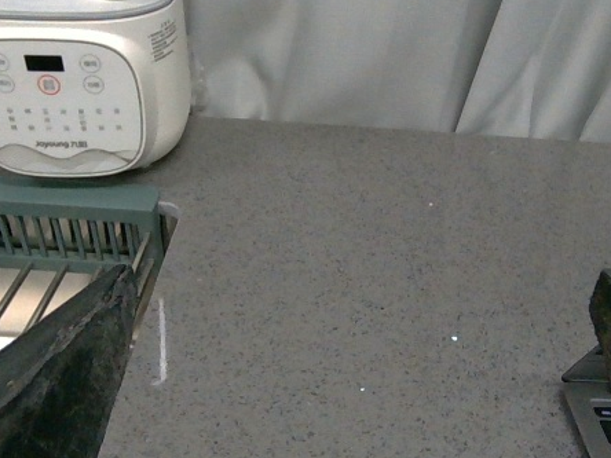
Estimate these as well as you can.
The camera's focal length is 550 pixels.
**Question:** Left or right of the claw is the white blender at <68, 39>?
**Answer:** left

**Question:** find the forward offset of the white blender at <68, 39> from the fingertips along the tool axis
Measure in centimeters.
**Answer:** 36.2

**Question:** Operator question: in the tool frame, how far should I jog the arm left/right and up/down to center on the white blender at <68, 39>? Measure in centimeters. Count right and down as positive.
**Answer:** (-20.4, 5.3)

